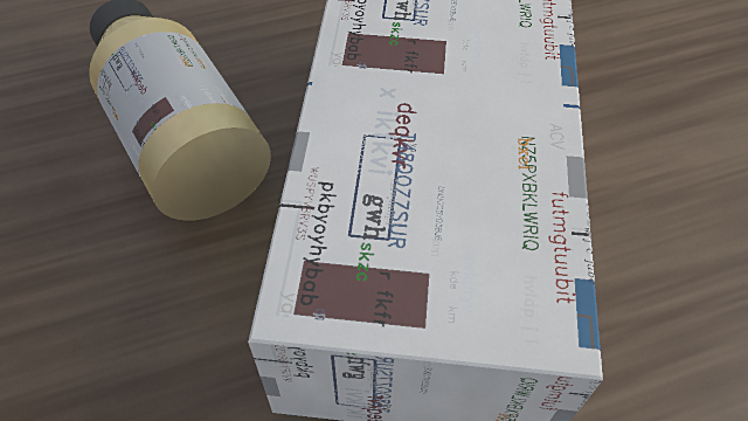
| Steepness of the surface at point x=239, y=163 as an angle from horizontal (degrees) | 90 degrees |
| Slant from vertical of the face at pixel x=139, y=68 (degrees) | 74 degrees |
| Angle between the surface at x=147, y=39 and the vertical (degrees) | 85 degrees |
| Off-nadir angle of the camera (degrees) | 35 degrees |
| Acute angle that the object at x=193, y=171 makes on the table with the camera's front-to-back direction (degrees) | 33 degrees |
